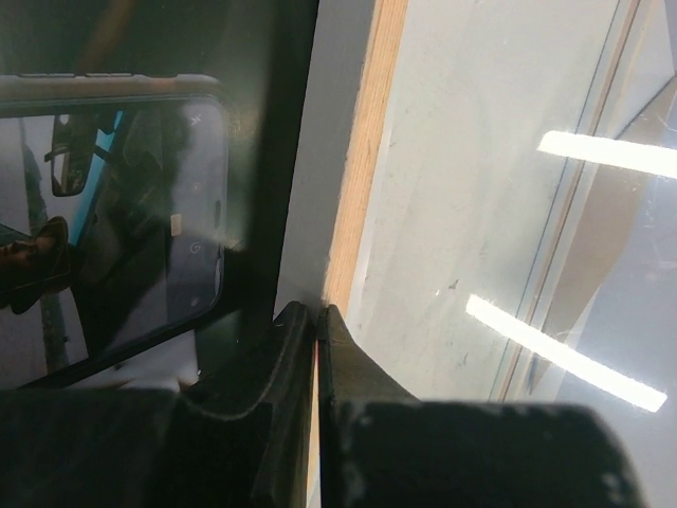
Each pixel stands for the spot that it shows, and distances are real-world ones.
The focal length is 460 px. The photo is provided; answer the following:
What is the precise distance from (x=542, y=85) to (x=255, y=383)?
11.16 inches

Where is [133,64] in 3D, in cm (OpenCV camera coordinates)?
(-4.5, -4.2, 10.0)

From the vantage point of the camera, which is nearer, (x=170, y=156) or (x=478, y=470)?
(x=478, y=470)

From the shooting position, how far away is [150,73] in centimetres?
10.3

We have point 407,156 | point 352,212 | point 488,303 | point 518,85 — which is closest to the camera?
point 352,212

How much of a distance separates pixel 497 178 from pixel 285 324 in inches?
8.20

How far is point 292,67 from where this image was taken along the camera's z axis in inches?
5.28

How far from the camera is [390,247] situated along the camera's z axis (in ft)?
0.69

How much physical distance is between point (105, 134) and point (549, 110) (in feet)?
0.98

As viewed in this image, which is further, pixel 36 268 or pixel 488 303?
pixel 488 303

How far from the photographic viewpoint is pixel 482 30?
20.9 centimetres

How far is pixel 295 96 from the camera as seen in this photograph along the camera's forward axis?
0.14 meters

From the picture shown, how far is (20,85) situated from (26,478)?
0.272ft

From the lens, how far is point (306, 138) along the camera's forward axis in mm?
145

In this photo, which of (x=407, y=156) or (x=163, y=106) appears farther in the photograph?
(x=407, y=156)

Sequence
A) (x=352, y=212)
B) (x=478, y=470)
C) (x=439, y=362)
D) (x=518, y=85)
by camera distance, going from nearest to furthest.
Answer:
(x=478, y=470)
(x=352, y=212)
(x=518, y=85)
(x=439, y=362)

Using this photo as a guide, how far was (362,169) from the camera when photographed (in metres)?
0.15

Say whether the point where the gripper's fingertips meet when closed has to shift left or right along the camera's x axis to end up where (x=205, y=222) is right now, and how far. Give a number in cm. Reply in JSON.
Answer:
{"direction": "left", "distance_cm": 2.9}

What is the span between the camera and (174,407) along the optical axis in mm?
37

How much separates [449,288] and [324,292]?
150mm

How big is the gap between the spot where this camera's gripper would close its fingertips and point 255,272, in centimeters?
2.3

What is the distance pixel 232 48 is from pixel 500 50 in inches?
6.51

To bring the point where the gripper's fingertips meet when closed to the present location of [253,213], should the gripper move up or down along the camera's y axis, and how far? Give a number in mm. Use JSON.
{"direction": "up", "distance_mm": 31}

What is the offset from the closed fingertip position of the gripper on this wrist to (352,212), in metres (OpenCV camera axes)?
(0.013, -0.032, 0.001)

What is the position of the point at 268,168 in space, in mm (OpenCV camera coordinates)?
(-21, -26, 139)

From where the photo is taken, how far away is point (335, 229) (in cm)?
14.5

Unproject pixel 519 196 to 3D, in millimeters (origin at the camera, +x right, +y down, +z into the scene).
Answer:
(127, -40, 323)
